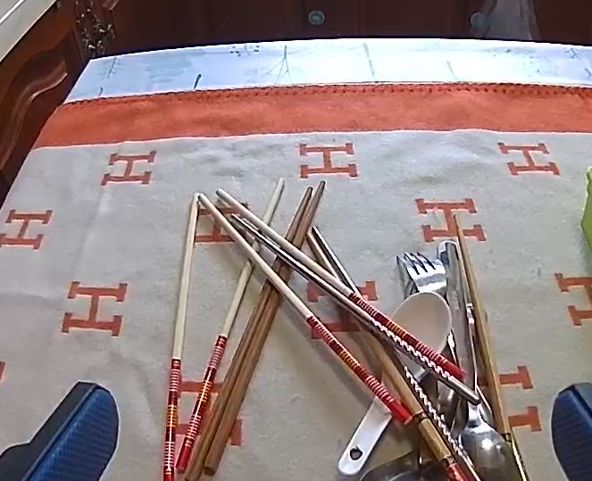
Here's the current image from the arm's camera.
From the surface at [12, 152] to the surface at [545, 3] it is 1104 millimetres.
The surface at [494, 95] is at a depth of 505 millimetres.
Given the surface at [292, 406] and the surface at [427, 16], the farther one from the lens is the surface at [427, 16].
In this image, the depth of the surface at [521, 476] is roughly 263 millimetres.
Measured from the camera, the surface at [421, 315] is 326 millimetres away.
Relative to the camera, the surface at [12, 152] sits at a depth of 595 millimetres.
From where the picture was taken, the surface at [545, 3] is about 1066 millimetres away.
